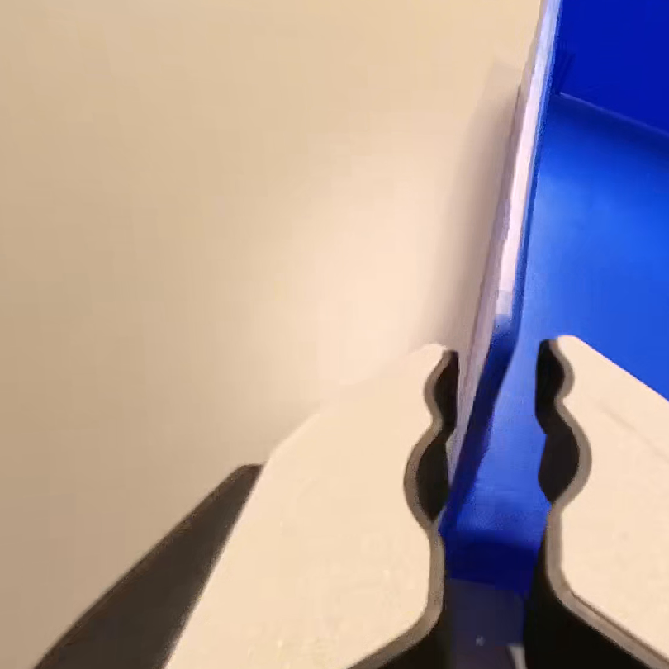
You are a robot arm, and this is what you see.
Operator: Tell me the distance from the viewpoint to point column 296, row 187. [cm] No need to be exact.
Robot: That's 28cm.
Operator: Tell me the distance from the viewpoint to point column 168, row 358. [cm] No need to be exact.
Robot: That's 22cm.
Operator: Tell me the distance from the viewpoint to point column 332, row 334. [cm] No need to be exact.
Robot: That's 24cm.
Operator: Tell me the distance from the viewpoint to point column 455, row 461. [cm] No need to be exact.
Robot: That's 14cm.
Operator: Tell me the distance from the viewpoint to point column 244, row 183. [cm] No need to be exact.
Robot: That's 27cm.
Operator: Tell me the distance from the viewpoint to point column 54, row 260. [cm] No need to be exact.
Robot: That's 24cm.
